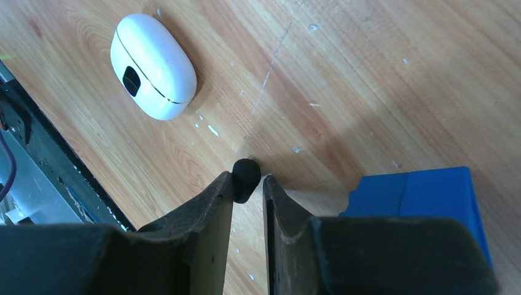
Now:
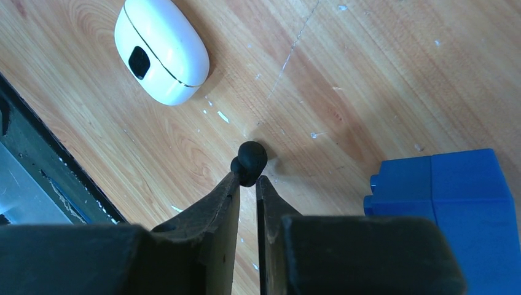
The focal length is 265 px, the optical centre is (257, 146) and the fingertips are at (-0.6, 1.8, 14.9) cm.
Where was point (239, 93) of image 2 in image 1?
[226, 108]
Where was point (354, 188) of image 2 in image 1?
[338, 203]
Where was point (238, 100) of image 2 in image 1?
[225, 115]
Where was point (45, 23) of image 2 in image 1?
[57, 42]
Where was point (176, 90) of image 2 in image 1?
[166, 106]
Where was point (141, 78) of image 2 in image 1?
[134, 95]
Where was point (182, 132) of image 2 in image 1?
[178, 144]
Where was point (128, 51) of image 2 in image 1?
[121, 70]
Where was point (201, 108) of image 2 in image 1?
[193, 122]
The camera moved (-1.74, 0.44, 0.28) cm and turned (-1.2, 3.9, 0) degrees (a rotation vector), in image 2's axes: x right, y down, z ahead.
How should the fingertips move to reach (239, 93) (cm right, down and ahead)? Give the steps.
In image 1: (226, 108)
Lens distortion: small
Corrected for the turn = (226, 108) rotated by (1.2, -3.9, 0) degrees = (207, 102)
Shift in x = 207 - 239 = -32 px
Pixels from centre = 207 - 257 = -50 px
Depth = (focal length · move right - pixels from centre · move ahead) / shift = (265 · (-1.74) - (-50) · 0.28) / (-32) = (-461.1 - (-14)) / (-32) = -447.1 / (-32) = 14.0 cm
Right of the camera = (x - centre x) · depth / focal length = (239 - 257) · 14.0 / 265 = -1.0 cm
Down from the camera = (y - centre y) · depth / focal length = (93 - 146) · 14.0 / 265 = -2.8 cm
From the fingertips = (right, down, depth) - fingertips = (-1.0, -2.8, 14.0) - (-0.6, 1.8, 14.9) = (-0.4, -4.6, -0.9) cm
Is that point where the fingertips would close? no
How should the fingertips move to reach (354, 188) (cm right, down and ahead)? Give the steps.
In image 1: (338, 203)
Lens distortion: small
Corrected for the turn = (338, 203) rotated by (1.2, -3.9, 0) degrees = (318, 196)
Shift in x = 318 - 354 = -36 px
Pixels from centre = 318 - 257 = 61 px
Depth = (focal length · move right - pixels from centre · move ahead) / shift = (265 · (-1.74) - 61 · 0.28) / (-36) = (-461.1 - 17.08) / (-36) = -478.18 / (-36) = 13.3 cm
Right of the camera = (x - centre x) · depth / focal length = (354 - 257) · 13.3 / 265 = 4.9 cm
Down from the camera = (y - centre y) · depth / focal length = (188 - 146) · 13.3 / 265 = 2.1 cm
From the fingertips = (right, down, depth) - fingertips = (4.9, 2.1, 13.3) - (-0.6, 1.8, 14.9) = (5.5, 0.3, -1.6) cm
Is that point where the fingertips would close? no
